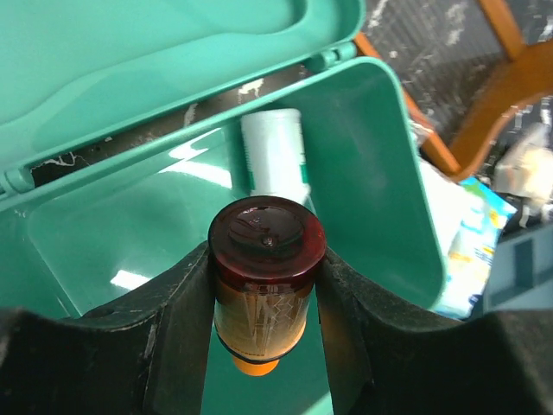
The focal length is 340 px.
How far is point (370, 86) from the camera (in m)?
0.18
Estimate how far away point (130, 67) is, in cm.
14.3
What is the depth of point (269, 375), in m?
0.21
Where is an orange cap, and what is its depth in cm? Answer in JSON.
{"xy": [252, 369], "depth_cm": 15.2}
